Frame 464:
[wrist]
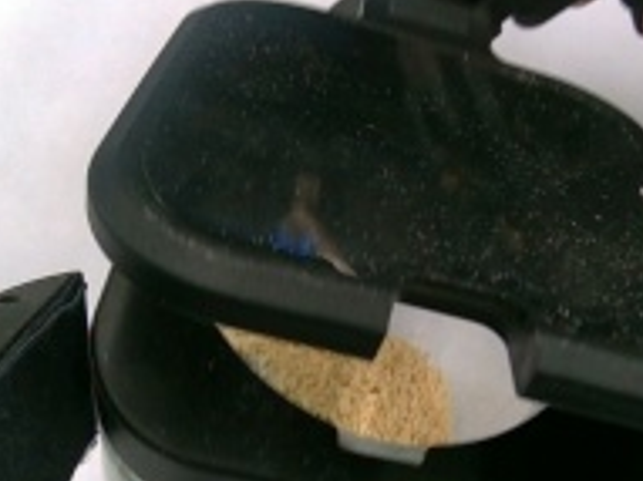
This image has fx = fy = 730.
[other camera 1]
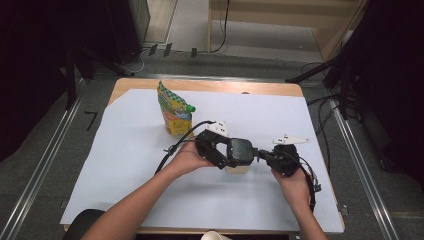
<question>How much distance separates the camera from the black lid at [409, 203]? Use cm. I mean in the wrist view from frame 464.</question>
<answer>The distance from the camera to the black lid at [409, 203] is 7.7 cm.</answer>
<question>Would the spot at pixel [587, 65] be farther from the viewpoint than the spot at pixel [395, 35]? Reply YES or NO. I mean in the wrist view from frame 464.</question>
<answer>YES</answer>
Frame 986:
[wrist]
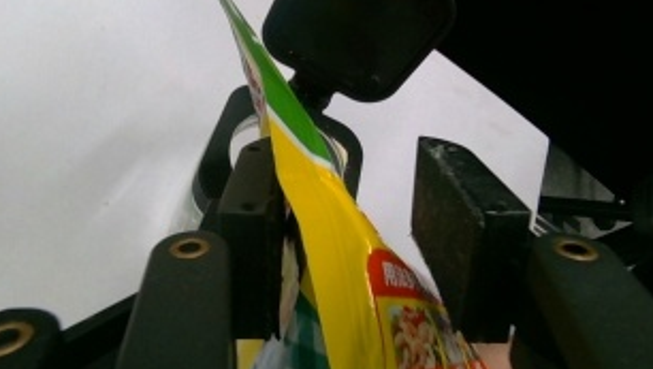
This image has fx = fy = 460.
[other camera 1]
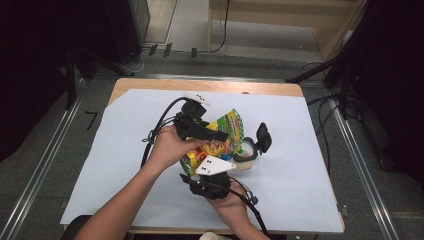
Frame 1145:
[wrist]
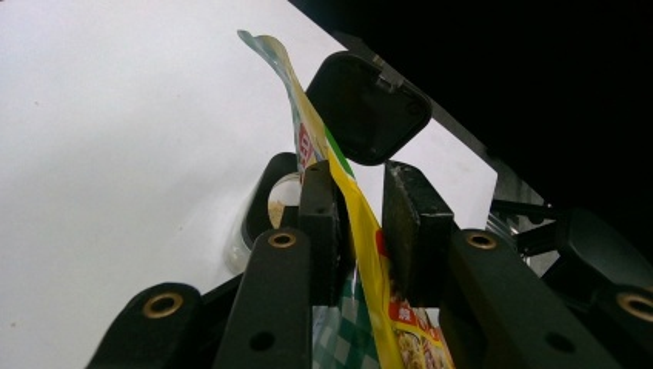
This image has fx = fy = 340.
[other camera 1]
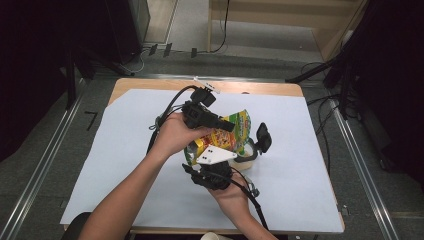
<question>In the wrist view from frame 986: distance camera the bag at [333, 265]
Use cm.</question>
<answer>From where the picture was taken, the bag at [333, 265] is about 8.1 cm away.</answer>
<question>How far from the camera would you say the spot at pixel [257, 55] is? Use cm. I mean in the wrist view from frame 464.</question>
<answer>Looking through the camera, the spot at pixel [257, 55] is about 9.1 cm away.</answer>
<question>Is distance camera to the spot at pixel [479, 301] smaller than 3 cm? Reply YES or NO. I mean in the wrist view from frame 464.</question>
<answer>NO</answer>
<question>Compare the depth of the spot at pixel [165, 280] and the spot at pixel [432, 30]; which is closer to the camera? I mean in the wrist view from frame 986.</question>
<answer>Depth-wise, of the spot at pixel [165, 280] and the spot at pixel [432, 30], the nearer is the spot at pixel [165, 280].</answer>
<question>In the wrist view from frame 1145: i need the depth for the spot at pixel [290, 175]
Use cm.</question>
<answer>The camera is separated from the spot at pixel [290, 175] by 22.6 cm.</answer>
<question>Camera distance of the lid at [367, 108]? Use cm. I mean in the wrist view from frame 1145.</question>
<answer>The scene depth at the lid at [367, 108] is 20.5 cm.</answer>
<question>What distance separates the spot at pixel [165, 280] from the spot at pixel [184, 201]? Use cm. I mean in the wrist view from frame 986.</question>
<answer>The distance of the spot at pixel [165, 280] from the spot at pixel [184, 201] is about 21.5 cm.</answer>
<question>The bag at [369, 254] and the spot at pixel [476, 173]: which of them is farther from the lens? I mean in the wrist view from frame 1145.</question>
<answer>Of the bag at [369, 254] and the spot at pixel [476, 173], the more remote from the camera is the spot at pixel [476, 173].</answer>
